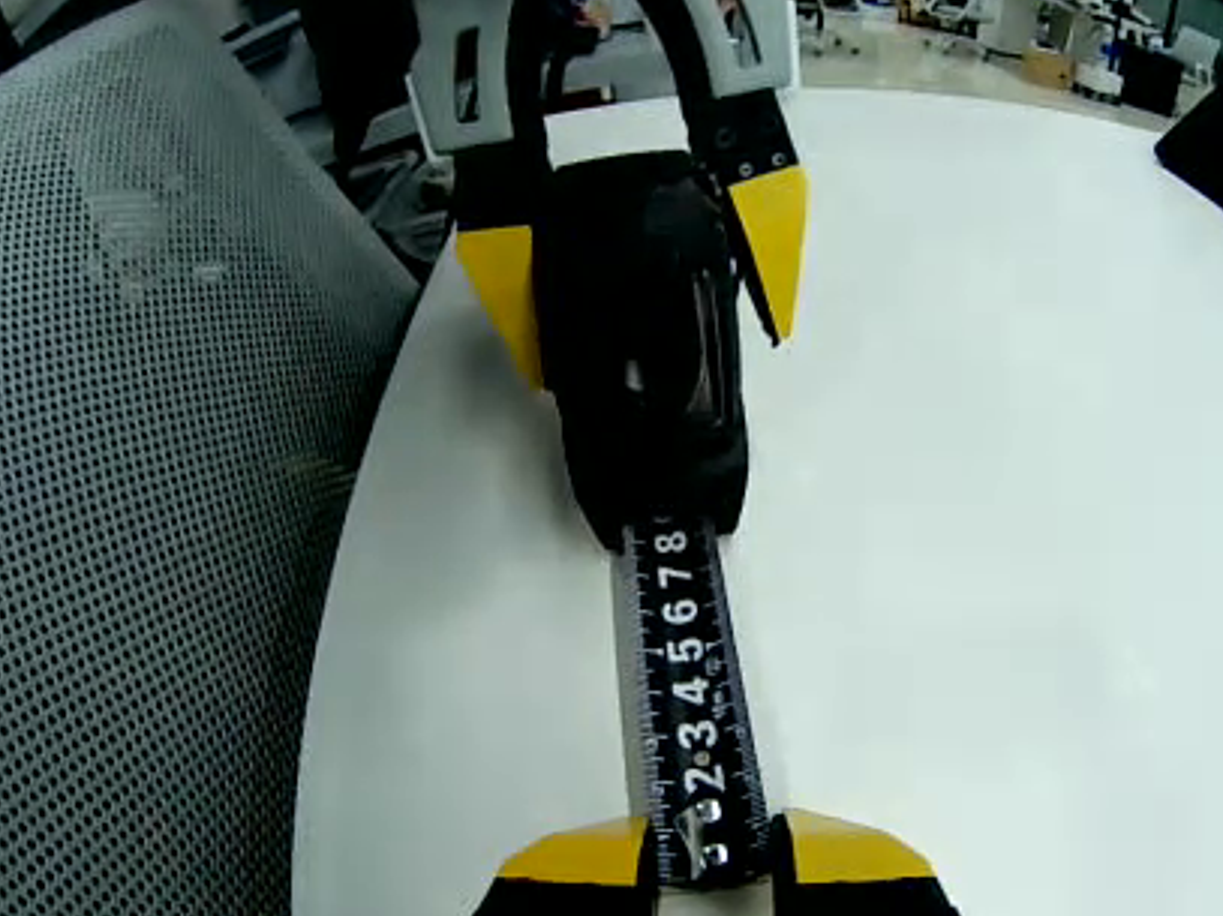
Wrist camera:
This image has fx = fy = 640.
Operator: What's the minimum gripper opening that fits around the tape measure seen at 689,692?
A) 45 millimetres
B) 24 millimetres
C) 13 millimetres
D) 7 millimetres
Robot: B
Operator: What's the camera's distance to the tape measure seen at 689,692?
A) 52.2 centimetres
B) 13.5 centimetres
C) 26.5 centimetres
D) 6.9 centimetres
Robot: B
